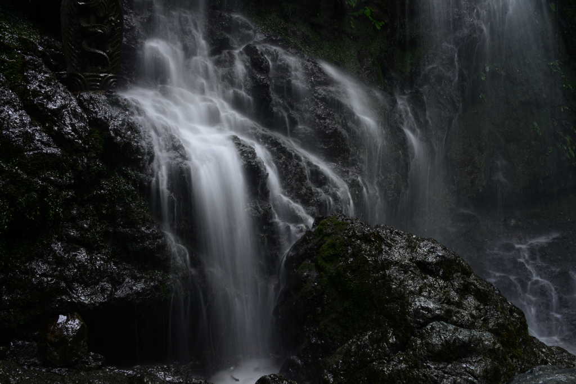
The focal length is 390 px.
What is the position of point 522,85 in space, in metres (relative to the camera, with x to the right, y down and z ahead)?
(7.42, -3.36, 12.33)

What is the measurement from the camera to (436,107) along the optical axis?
11.5 meters

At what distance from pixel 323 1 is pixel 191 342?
9489 mm

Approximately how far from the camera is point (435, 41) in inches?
467

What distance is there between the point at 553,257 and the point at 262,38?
968 centimetres

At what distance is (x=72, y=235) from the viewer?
14.6 feet

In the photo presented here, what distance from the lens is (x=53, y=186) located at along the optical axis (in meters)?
4.40

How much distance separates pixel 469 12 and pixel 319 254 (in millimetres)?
10887

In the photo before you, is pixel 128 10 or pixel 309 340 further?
pixel 128 10

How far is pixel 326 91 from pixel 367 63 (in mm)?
2401

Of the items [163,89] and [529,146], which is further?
[529,146]

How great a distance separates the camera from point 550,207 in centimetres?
1204

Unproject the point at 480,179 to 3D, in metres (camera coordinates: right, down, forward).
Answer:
(5.74, -0.37, 11.63)

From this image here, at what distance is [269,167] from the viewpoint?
703 centimetres

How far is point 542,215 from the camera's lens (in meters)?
11.9

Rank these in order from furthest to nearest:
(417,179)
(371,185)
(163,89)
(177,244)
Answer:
(417,179)
(371,185)
(163,89)
(177,244)

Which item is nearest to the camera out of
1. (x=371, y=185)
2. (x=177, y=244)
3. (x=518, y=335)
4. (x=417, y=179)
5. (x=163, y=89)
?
(x=518, y=335)

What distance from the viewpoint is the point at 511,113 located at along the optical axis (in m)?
12.1

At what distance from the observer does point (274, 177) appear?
23.0ft

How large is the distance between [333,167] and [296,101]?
6.12ft

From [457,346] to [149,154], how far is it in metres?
4.32

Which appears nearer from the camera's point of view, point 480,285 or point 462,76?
point 480,285

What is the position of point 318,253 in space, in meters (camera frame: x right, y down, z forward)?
(0.38, 0.78, 4.97)
